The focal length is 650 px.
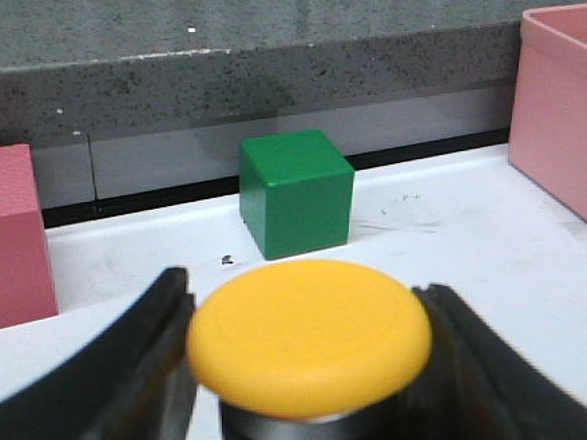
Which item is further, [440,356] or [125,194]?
[125,194]

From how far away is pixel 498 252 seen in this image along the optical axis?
367mm

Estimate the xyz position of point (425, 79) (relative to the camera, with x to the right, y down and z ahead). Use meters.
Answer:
(0.083, -0.088, 0.405)

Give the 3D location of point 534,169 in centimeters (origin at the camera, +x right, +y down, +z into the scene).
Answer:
(15.5, -3.3, 41.8)

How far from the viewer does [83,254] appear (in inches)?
13.77

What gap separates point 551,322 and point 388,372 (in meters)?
0.25

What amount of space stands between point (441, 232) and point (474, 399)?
0.981 feet

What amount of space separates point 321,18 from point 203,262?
168 millimetres

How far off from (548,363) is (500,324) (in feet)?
0.09

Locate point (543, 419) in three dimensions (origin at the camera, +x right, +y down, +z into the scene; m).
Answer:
(0.029, 0.023, 0.077)

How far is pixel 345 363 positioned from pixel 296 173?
0.24 metres

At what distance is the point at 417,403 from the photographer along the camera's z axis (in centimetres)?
10.8

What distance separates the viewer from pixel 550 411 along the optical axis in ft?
0.26

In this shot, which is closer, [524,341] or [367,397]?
[367,397]

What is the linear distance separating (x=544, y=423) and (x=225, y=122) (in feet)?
1.03

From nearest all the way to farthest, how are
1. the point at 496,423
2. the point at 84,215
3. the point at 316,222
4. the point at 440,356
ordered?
the point at 496,423 < the point at 440,356 < the point at 316,222 < the point at 84,215

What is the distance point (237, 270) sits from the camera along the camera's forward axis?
1.129 feet

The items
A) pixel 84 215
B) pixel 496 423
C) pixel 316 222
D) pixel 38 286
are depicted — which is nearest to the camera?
pixel 496 423

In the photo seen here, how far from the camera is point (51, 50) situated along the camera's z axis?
0.33m

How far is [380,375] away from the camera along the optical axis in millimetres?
94

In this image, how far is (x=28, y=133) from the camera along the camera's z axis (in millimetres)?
333

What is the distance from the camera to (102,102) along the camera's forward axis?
1.103 feet

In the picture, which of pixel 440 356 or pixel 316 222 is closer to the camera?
pixel 440 356
